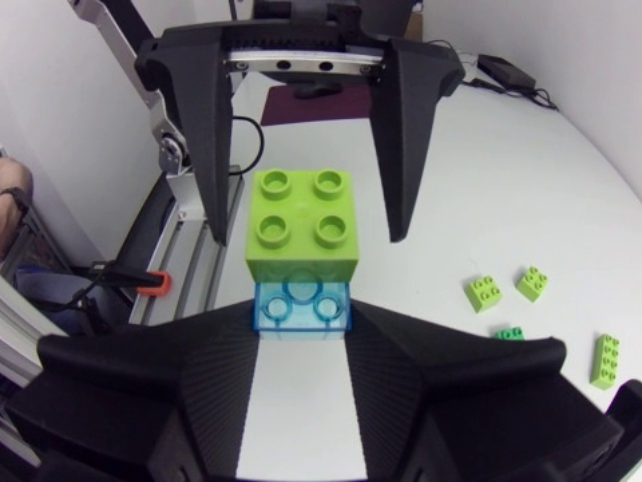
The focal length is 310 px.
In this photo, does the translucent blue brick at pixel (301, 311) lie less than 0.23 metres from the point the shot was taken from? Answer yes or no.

Yes.

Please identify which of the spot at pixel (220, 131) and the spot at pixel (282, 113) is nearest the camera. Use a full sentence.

When the spot at pixel (220, 131) and the spot at pixel (282, 113) are compared by distance to the camera, the closer is the spot at pixel (220, 131).

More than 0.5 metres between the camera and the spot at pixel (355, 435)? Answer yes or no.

No.

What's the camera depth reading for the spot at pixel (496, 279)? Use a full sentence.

The camera sees the spot at pixel (496, 279) at a depth of 0.328 metres.

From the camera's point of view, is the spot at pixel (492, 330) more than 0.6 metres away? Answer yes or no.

No.

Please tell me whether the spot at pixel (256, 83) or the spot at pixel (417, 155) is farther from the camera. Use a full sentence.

From the camera's viewpoint, the farther of the spot at pixel (256, 83) and the spot at pixel (417, 155) is the spot at pixel (256, 83).

